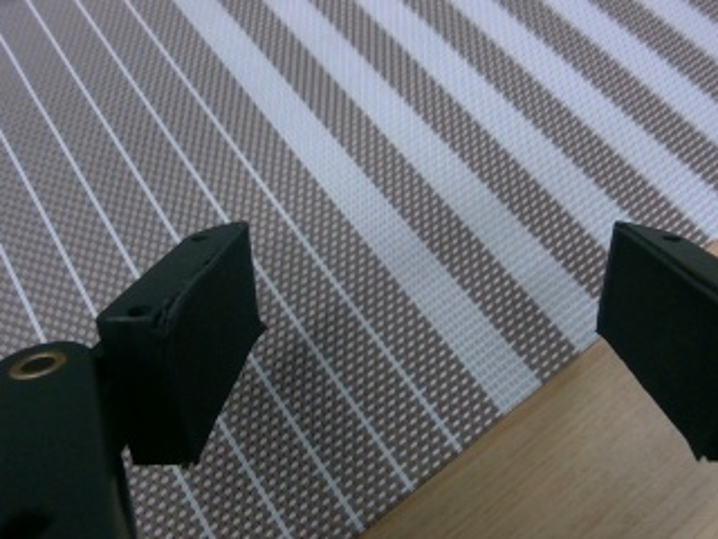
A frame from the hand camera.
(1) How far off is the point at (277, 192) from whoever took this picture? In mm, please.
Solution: 133 millimetres
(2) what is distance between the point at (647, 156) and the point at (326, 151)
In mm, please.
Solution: 87 millimetres
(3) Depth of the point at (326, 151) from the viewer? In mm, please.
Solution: 136 millimetres
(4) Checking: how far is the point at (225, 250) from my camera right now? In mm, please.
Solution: 91 millimetres
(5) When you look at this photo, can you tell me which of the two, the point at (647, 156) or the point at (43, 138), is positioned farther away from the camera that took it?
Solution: The point at (43, 138)
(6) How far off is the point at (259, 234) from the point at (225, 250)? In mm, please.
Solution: 39 millimetres
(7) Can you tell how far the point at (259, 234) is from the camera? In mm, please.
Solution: 129 millimetres
